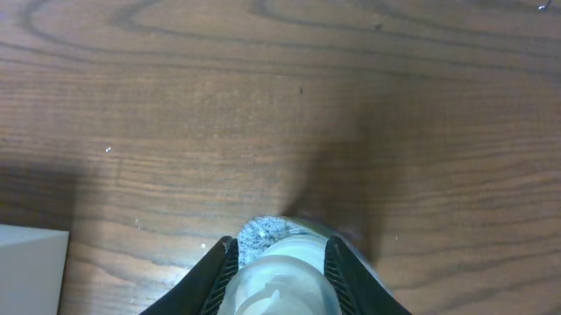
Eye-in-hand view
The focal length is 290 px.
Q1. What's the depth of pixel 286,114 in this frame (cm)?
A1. 24.3

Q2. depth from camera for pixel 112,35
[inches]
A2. 10.7

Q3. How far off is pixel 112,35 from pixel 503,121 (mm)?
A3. 352

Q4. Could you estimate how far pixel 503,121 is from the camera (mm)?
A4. 222

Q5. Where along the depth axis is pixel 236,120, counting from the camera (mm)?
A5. 248

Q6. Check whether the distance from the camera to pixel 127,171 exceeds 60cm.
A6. nope

